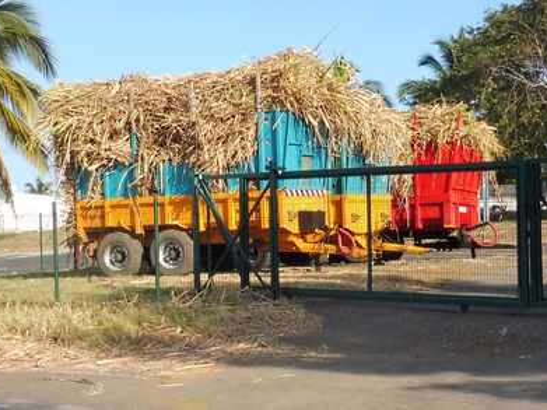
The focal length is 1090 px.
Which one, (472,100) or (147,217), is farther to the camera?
(472,100)

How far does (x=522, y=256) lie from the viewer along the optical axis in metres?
10.8

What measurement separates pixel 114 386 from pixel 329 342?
270cm

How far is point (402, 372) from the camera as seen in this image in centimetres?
915

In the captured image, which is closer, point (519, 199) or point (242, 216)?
point (519, 199)

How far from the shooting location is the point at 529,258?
10789 millimetres

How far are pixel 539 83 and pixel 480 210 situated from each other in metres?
13.0

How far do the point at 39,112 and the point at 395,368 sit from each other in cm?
1203

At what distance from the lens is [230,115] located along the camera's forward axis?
1626cm

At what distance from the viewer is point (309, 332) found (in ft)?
37.5

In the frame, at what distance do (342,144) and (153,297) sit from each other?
456 cm

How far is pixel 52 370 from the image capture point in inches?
397

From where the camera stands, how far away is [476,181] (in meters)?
18.6

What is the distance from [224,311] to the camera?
12048mm

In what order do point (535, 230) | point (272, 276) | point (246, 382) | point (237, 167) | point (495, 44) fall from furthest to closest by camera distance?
point (495, 44)
point (237, 167)
point (272, 276)
point (535, 230)
point (246, 382)

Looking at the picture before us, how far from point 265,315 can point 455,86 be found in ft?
96.3

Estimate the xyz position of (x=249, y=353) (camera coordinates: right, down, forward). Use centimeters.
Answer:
(-23, 144, 1059)

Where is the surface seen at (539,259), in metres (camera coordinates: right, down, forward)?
(2.63, 0.54, 10.72)

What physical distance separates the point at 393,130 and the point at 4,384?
30.5ft

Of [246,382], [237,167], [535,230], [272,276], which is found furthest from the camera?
[237,167]

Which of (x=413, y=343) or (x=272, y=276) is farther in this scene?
(x=272, y=276)

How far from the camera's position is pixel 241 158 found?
1609 cm

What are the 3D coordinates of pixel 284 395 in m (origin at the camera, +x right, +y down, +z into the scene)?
(0.09, 1.47, 8.42)
